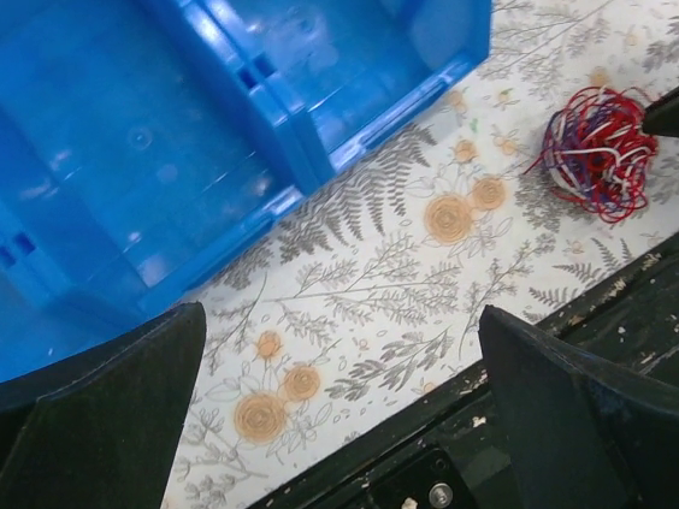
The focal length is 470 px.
How far away from the viewer does point (303, 169) sit? No need to be exact. Say it as you would aloud.

Twenty-nine centimetres

Depth of point (554, 82) from the viewer? No need to be exact. Say it as you would aloud.

Forty centimetres

Estimate depth: point (265, 238). No need to be exact. Say it as you would aloud.

Thirty-six centimetres

How far is it from point (509, 295) over to point (490, 484)? No need to be exact. Say it as you would aloud.

Sixteen centimetres

What is the distance between the camera and point (509, 295)? No need to be exact. Say it as you would aloud.

Thirty-nine centimetres

Point (490, 484) is it farther from camera than point (129, 480)?

Yes

